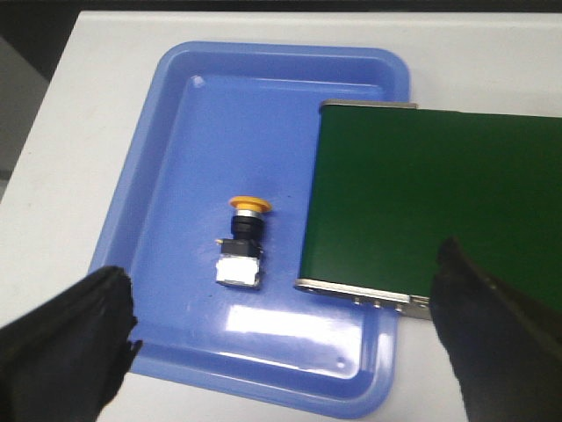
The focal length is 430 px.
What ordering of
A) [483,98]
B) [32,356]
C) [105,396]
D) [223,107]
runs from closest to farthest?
[32,356] → [105,396] → [483,98] → [223,107]

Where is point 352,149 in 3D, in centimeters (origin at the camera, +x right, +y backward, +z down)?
(5.7, -34.5, -3.4)

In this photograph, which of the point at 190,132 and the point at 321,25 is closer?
the point at 190,132

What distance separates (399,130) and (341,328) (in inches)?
6.54

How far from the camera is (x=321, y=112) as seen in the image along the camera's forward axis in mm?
364

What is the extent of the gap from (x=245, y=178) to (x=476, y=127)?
20.8 cm

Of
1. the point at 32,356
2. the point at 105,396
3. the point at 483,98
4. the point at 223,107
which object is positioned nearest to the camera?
the point at 32,356

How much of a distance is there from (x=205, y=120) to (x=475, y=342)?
1.323 ft

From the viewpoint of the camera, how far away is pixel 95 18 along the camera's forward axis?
54.7cm

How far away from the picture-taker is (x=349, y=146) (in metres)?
0.347

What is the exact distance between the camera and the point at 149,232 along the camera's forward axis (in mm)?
411

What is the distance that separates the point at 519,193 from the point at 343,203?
12.4 cm

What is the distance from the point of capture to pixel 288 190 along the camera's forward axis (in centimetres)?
40.8

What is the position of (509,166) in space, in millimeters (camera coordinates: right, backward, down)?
(168, -320, -18)

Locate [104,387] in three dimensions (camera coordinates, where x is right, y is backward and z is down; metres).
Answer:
(-0.036, -0.087, 0.039)

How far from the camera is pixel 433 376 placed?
1.079ft

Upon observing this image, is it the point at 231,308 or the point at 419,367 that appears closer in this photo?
the point at 419,367

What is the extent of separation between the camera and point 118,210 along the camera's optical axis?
39.3 cm

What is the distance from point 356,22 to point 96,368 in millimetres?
470

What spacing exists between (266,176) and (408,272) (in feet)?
0.568

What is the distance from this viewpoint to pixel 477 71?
1.425 feet

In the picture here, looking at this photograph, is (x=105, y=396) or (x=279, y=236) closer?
(x=105, y=396)

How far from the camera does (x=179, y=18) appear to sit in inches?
20.53
